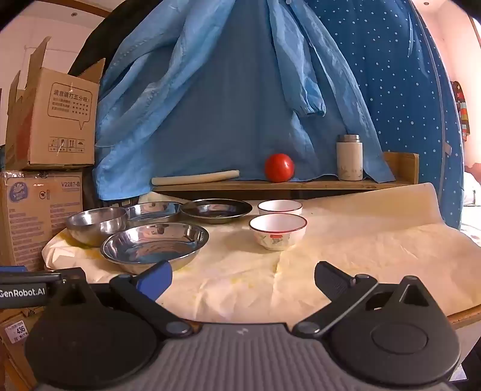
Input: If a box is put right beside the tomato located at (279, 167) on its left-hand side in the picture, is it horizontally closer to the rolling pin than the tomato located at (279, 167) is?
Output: yes
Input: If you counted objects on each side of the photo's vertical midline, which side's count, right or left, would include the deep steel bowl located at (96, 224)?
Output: left
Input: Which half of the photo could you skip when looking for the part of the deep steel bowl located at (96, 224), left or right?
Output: right
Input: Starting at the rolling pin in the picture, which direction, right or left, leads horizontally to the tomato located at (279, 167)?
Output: right
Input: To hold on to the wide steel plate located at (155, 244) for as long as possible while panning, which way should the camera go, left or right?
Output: left
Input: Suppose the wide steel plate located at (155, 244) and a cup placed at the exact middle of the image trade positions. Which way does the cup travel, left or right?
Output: left
